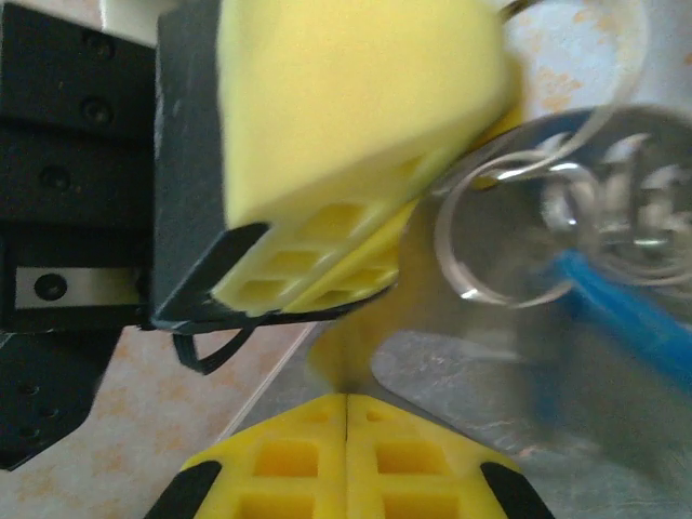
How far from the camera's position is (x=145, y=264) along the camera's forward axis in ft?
0.334

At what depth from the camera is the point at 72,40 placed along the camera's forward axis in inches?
3.48

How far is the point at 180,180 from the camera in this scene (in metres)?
0.070

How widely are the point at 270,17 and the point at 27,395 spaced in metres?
0.186

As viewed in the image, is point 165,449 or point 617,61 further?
point 165,449

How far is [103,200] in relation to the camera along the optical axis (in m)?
0.093

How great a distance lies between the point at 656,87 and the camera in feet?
1.214

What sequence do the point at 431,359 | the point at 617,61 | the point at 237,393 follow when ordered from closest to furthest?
the point at 617,61
the point at 431,359
the point at 237,393

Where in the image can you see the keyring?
(500, 241)

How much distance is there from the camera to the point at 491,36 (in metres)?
0.050

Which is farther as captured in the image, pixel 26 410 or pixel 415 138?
pixel 26 410

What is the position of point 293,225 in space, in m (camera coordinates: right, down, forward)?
(-0.008, -0.004, 0.059)

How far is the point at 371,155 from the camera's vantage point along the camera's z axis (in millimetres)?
51

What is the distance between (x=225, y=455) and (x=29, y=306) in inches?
2.28

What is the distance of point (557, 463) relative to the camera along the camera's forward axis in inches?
15.47

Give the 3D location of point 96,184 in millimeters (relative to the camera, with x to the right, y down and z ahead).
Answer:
(-56, -16, 92)

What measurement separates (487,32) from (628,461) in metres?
0.435

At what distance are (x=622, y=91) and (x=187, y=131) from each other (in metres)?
0.448
